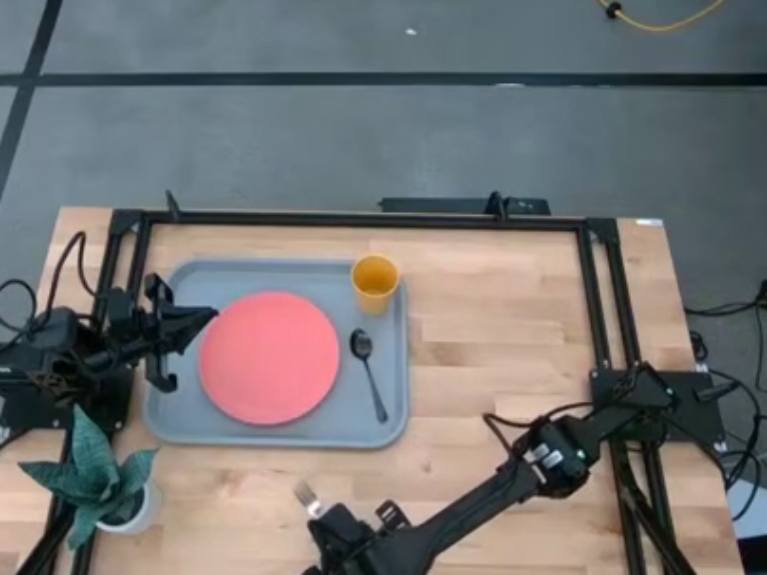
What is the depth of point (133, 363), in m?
0.850
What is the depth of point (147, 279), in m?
0.875
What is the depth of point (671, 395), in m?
0.910
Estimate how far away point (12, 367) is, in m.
0.850
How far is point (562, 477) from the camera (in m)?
0.744
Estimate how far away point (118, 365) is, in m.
0.845
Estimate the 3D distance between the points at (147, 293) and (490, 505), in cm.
54.3
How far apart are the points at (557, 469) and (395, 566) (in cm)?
23.1
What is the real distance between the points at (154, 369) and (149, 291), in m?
0.135
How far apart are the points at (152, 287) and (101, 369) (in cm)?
13.4
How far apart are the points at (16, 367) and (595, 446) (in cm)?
79.6
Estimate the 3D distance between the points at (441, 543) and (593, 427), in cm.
26.6
